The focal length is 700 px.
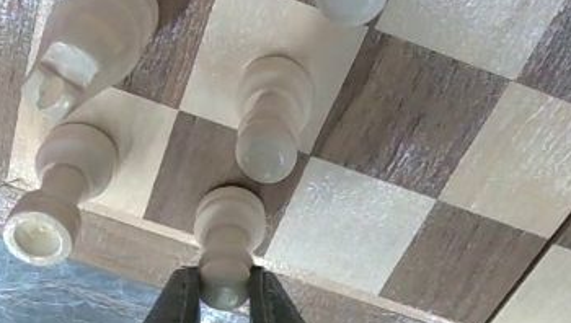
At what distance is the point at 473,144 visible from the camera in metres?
0.150

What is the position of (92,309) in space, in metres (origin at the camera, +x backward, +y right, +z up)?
(-0.216, -0.061, -0.047)

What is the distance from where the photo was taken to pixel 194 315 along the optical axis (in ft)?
0.372

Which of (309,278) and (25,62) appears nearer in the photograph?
(25,62)

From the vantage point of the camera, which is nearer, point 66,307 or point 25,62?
point 25,62

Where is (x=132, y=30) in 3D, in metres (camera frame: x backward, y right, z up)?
(-0.123, -0.027, 0.023)

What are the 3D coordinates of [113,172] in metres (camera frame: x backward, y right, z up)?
(-0.155, -0.039, -0.002)

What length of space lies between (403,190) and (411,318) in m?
0.039

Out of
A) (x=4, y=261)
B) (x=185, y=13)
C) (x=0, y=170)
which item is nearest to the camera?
(x=185, y=13)

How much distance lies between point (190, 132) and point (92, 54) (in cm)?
4.8

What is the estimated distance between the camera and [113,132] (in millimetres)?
152

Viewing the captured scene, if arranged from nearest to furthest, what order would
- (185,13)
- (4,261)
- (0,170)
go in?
(185,13) → (0,170) → (4,261)

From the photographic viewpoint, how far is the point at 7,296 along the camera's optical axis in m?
0.214

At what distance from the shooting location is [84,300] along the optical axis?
0.213 metres

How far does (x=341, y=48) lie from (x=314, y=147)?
2.3cm

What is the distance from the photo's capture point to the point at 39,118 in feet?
0.496

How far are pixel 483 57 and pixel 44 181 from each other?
0.296ft

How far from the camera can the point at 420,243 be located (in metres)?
0.165

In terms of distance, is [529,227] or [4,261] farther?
[4,261]

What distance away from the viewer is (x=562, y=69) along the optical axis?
5.54 inches

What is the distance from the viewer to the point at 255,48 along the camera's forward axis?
141 millimetres

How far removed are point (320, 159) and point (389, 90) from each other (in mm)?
21

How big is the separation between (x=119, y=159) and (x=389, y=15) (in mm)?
66
